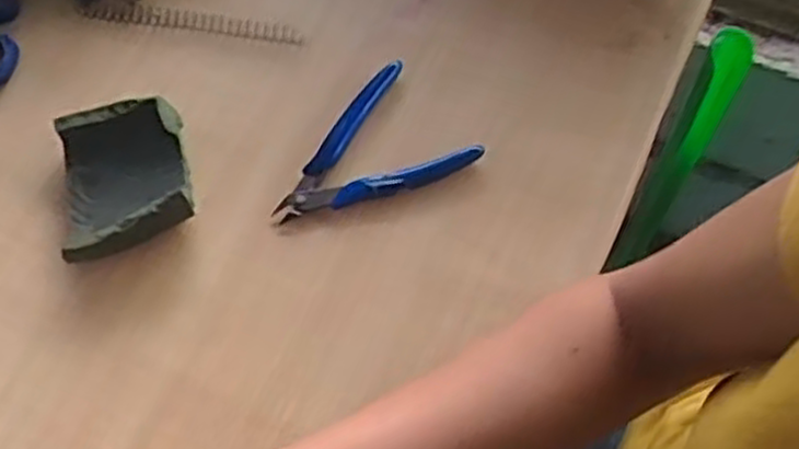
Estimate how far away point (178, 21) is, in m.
0.538
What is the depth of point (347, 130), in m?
0.495
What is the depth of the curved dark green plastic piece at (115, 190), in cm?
49.1
